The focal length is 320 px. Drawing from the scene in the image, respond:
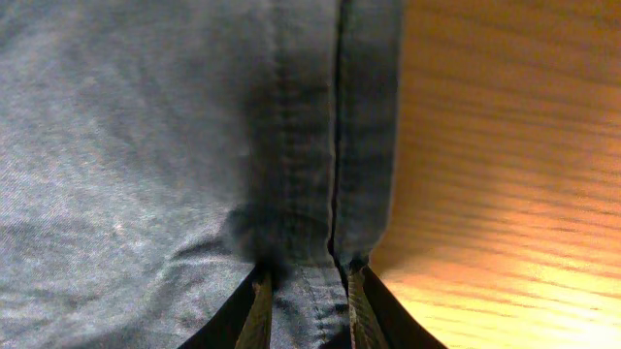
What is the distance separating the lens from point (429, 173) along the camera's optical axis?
8.2 centimetres

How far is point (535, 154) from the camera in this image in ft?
0.260

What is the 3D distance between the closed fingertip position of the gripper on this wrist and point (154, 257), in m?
0.049

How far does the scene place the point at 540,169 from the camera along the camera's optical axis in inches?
3.17

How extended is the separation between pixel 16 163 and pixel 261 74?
2.91 inches

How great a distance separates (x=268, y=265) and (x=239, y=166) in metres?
0.031

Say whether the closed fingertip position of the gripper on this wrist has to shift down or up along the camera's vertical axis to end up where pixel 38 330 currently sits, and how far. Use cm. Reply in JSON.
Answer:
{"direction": "down", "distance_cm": 2.1}

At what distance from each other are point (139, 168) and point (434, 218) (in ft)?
0.272

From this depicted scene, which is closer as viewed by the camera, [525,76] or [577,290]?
[525,76]

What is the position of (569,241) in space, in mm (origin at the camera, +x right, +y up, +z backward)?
(73, -19, -87)

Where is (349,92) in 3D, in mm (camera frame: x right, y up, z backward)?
(10, 19, -76)

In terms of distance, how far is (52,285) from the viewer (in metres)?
0.104

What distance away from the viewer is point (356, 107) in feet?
0.252

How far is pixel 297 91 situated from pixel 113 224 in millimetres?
68

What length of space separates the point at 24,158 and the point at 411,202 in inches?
4.22

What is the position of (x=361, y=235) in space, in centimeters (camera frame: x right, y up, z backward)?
(1.5, -1.8, -9.0)

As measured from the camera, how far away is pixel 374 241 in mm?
90

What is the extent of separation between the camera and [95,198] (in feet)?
0.298

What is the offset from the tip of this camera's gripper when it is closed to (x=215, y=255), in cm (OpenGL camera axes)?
(-2.8, 1.0, -0.1)

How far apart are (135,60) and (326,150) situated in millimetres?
52

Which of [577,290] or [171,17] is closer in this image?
[171,17]

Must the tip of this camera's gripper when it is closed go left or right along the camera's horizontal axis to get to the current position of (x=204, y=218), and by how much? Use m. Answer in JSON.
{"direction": "left", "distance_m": 0.030}

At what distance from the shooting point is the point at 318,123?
0.261ft

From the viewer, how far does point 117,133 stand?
84 millimetres
